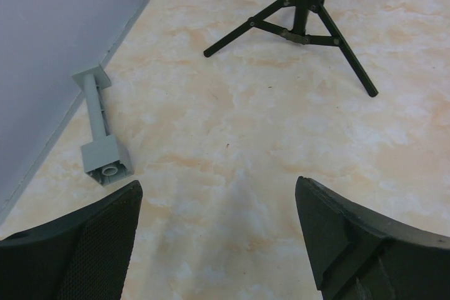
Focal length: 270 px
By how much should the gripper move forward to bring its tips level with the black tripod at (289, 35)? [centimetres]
21.2 cm
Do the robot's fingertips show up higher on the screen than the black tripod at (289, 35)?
no
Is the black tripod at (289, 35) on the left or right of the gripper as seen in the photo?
right
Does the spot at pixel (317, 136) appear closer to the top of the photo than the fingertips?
yes
